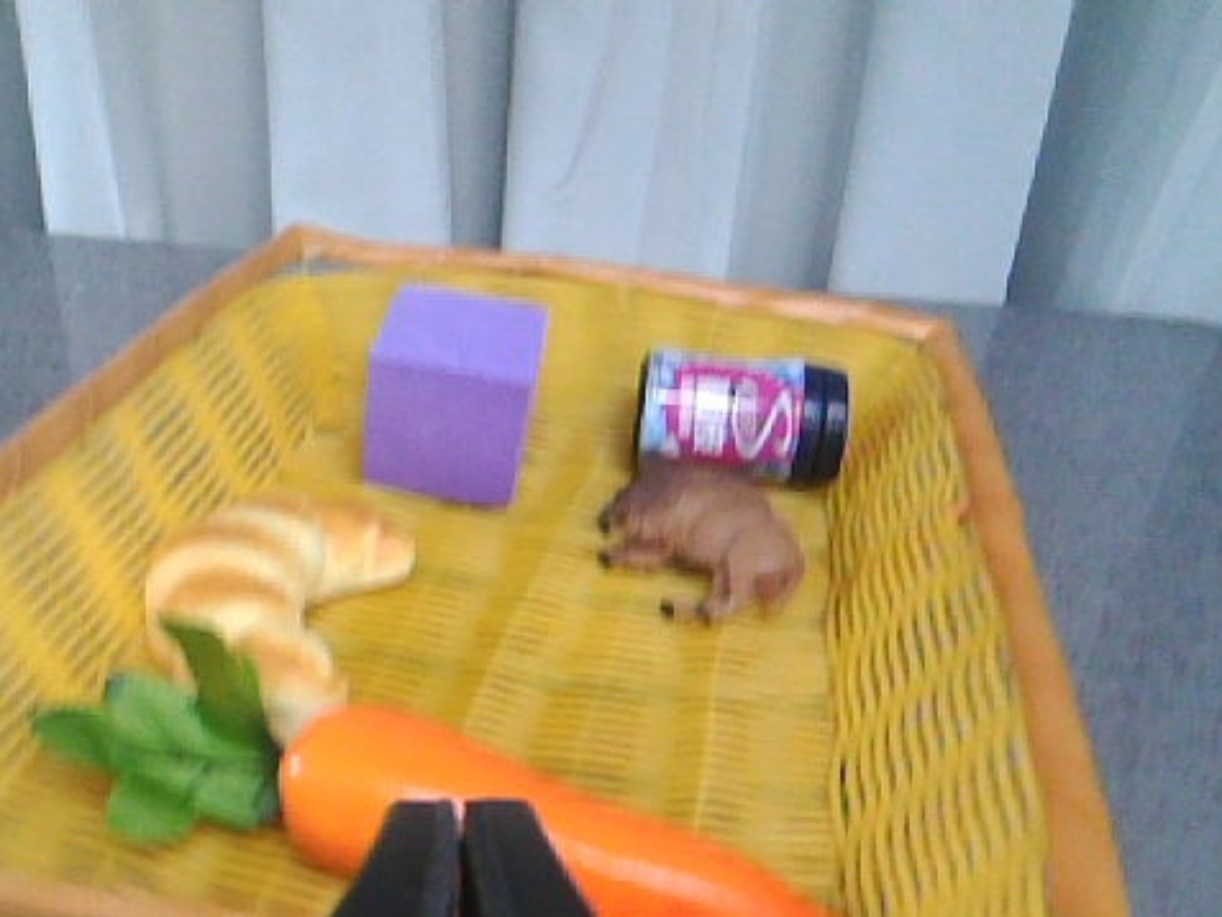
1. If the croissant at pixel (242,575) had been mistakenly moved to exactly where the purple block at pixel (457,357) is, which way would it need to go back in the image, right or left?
left
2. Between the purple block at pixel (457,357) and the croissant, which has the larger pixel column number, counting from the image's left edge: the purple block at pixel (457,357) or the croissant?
the purple block
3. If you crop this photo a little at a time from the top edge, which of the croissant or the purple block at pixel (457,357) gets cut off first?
the purple block
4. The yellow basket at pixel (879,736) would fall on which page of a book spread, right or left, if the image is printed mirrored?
left
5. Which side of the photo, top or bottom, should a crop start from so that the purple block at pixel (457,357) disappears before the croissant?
top
